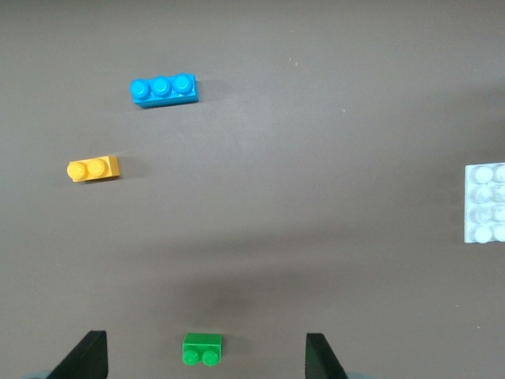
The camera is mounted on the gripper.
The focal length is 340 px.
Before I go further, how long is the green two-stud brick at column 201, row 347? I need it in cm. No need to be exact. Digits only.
6
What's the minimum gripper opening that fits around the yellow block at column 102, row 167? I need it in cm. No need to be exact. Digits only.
3
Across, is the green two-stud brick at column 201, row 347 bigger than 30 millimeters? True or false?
true
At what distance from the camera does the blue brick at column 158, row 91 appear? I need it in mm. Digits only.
480
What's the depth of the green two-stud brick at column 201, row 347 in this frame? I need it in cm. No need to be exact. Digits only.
54
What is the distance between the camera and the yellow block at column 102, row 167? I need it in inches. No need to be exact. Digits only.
20
